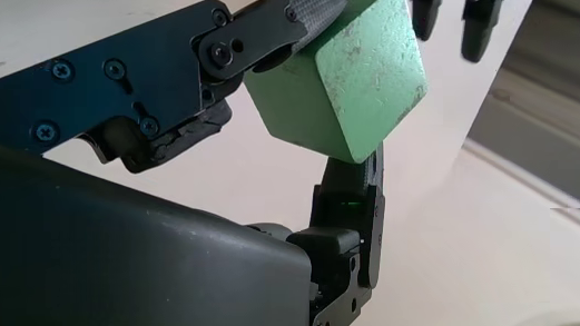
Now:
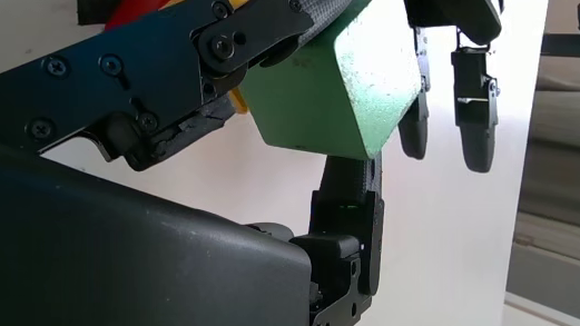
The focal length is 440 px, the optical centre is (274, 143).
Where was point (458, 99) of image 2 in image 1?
out of view
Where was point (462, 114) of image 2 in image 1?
[470, 10]
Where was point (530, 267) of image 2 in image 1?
[499, 122]
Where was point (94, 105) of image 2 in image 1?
on the gripper
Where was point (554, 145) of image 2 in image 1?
[564, 10]
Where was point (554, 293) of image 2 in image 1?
[513, 147]
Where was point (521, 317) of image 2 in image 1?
[476, 163]
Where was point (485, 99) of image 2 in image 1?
[491, 3]
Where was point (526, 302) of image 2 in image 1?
[485, 151]
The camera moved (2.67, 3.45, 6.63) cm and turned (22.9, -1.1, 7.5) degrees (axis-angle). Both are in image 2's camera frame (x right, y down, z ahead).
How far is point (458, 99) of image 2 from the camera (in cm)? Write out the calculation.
Same point in image 1: out of view, so can't triangulate
Depth ≈ 27.6 cm
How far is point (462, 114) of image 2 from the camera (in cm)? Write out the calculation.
Same point in image 1: (470, 10)
Lens distortion: small
Without the rotation = (470, 10) rotated by (-22.9, 1.1, -7.5) degrees = (464, 165)
Parallax in y = 165 − 114 = 51 px
Pixels from centre = 165 − 143 = 22 px
Depth = (focal length × move down − pixels from centre × move ahead) ÷ parallax = (440 × 3.45 − 22 × 6.63) ÷ 51 = (1518 − 145.86) ÷ 51 = 1372.14 ÷ 51 = 26.9 cm
